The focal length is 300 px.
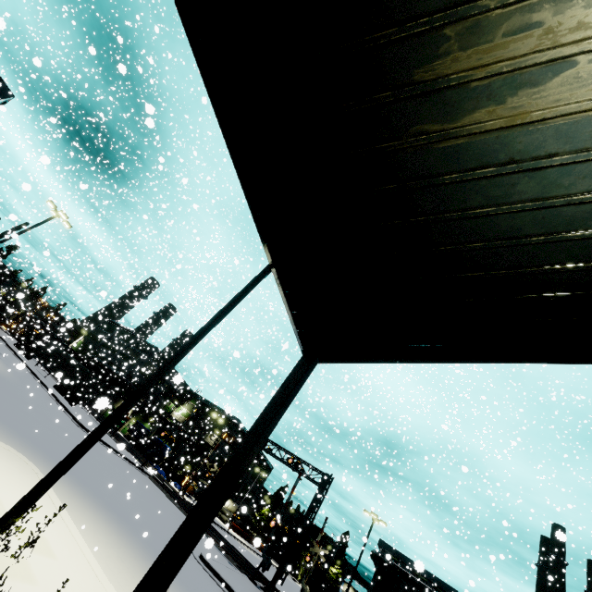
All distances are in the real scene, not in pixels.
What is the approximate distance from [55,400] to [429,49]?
36393 millimetres

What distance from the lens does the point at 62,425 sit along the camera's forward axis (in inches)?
782

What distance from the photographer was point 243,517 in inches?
2352

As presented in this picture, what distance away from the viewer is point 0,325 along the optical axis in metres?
62.3

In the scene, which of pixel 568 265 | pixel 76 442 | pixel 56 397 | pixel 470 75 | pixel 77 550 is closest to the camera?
pixel 470 75

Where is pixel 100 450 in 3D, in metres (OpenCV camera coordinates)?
(-15.20, 11.97, 23.00)

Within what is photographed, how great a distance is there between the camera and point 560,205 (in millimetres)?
3391

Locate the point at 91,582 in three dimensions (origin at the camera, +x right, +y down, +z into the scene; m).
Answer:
(-4.06, 5.67, 5.86)

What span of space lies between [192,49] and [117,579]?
11325mm

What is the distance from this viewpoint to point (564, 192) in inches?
130

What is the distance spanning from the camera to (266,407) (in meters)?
5.27

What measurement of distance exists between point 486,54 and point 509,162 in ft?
3.55

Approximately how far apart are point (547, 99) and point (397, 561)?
5158 cm

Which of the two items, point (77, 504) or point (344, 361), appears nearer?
point (344, 361)

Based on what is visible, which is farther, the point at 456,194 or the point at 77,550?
the point at 77,550

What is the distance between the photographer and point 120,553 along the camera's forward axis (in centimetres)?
905

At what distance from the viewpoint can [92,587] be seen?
573 centimetres

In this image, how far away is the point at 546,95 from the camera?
280 cm

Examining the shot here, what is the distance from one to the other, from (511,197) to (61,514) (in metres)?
11.4

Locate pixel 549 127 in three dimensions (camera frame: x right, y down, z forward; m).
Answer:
(2.53, -1.68, 2.95)

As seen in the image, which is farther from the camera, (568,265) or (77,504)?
(77,504)

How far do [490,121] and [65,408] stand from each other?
116ft

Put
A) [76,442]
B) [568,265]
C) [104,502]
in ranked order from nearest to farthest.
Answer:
[568,265] < [104,502] < [76,442]
